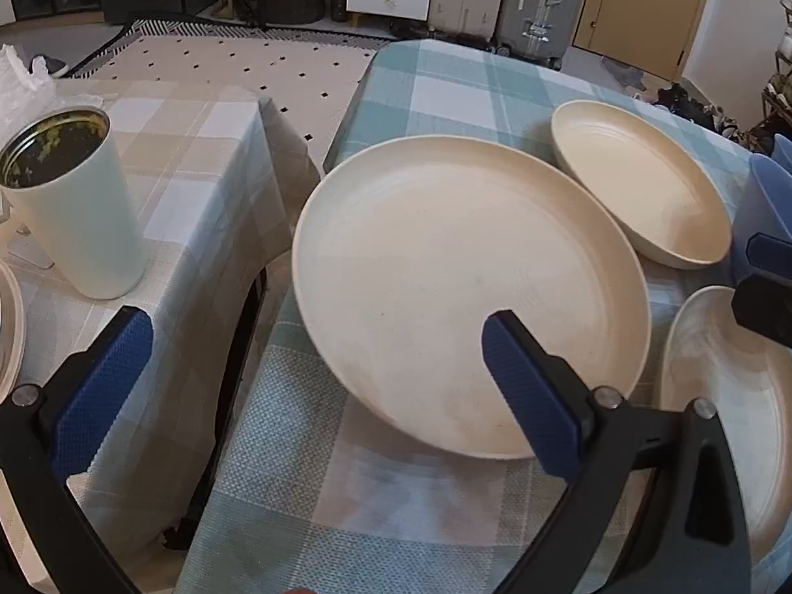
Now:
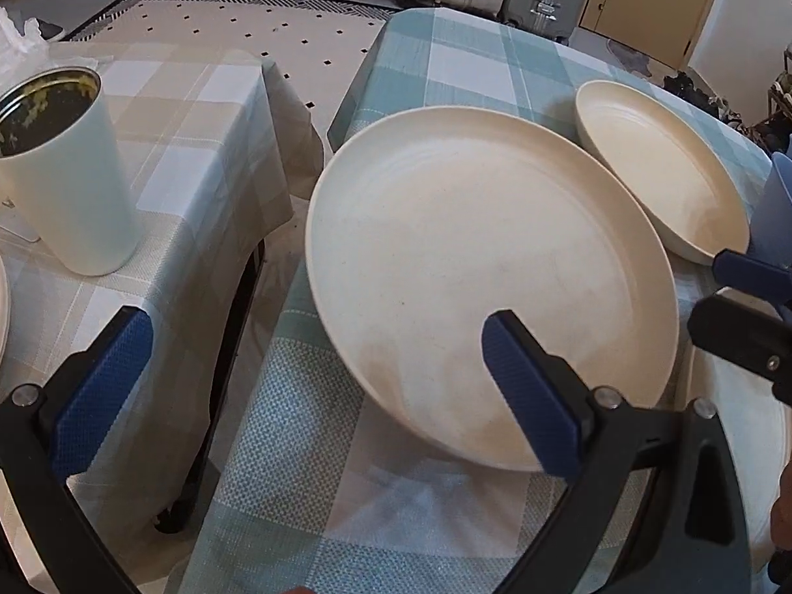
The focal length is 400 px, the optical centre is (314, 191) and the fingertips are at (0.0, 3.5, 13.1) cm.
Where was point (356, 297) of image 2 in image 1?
[340, 308]
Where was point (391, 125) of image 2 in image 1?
[374, 154]
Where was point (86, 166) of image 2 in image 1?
[97, 198]
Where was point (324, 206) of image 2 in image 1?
[309, 228]
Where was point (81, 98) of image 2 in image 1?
[91, 135]
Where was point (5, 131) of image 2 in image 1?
[21, 164]
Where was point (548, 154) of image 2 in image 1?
[524, 174]
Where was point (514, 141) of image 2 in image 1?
[491, 164]
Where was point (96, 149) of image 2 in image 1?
[105, 182]
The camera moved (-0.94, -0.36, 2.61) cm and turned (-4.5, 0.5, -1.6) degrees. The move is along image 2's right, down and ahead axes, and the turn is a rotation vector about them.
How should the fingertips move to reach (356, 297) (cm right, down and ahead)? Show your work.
Match in image 1: (340, 308)
Lens distortion: small
Without the rotation = (340, 308) rotated by (4.5, -0.5, 1.6) degrees = (333, 275)
Disparity in x = 333 − 356 = -23 px
Pixels from centre = 333 − 314 = 19 px
Depth = (focal length × move right − pixels from centre × move ahead) ÷ disparity = (400 × (-0.94) − 19 × 2.61) ÷ (-23) = (-376 − 49.59) ÷ (-23) = -425.59 ÷ (-23) = 18.5 cm
Right of the camera ≈ 2.0 cm
Down from the camera ≈ 5.1 cm
Offset = (right, down, depth) − fingertips = (2.0, 5.1, 18.5) − (0.0, 3.5, 13.1) = (2.0, 1.6, 5.4) cm
Between the fingers? no
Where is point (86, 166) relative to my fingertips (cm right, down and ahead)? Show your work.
Match in image 1: (97, 198)
Lens distortion: too large to triangulate
Depth ≈ 21.4 cm
Right of the camera ≈ -13.8 cm
Down from the camera ≈ -1.5 cm
Offset = (right, down, depth) − fingertips = (-13.8, -1.5, 21.4) − (0.0, 3.5, 13.1) = (-13.8, -5.0, 8.3) cm
Between the fingers? no
